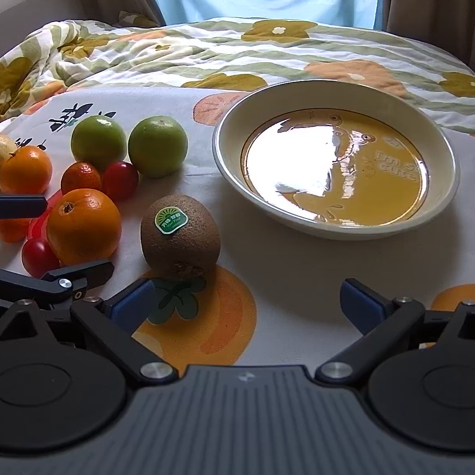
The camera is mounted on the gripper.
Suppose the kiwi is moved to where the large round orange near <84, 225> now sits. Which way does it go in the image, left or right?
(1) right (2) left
2
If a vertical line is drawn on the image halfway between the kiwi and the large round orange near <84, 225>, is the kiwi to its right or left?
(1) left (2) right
2
